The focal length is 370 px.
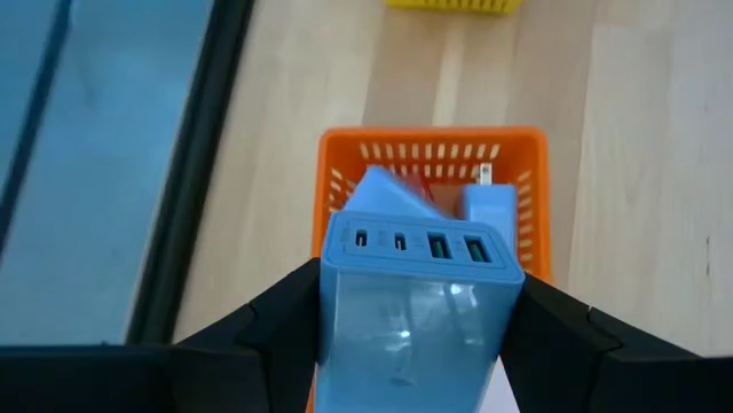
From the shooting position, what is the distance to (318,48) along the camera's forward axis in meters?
0.266

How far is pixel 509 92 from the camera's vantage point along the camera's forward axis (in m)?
0.242

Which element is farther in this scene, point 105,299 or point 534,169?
point 105,299

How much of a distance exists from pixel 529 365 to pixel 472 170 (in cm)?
15.0

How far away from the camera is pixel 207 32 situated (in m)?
0.260

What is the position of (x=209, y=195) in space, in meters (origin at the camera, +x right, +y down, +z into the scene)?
(-0.113, -0.010, 0.259)

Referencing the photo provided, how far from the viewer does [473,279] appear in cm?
7.9

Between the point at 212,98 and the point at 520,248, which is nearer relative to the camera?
the point at 520,248

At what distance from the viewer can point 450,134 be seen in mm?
186

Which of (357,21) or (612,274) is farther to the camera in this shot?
(357,21)

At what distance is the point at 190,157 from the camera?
0.806 feet

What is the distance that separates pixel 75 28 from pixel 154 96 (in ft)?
1.357

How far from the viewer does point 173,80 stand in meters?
1.173

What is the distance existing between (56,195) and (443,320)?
1.475 metres

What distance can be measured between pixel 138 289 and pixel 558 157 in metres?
0.281

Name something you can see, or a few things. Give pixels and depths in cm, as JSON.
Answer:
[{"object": "blue charger block", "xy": [418, 301], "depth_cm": 8.1}]

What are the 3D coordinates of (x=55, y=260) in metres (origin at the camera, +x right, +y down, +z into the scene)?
(-0.962, 0.155, 1.122)

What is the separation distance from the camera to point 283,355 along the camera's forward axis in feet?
0.224
